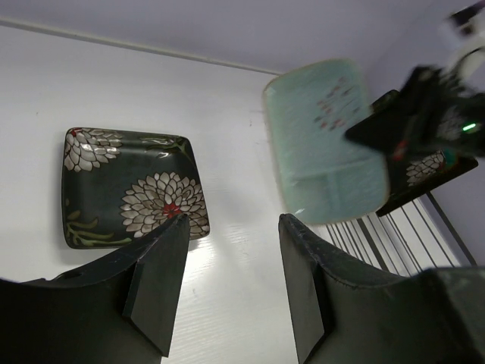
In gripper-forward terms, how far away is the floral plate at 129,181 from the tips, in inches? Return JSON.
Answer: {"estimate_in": 7.9}
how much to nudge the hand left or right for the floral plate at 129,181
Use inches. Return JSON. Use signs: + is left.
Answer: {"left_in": 6.5}
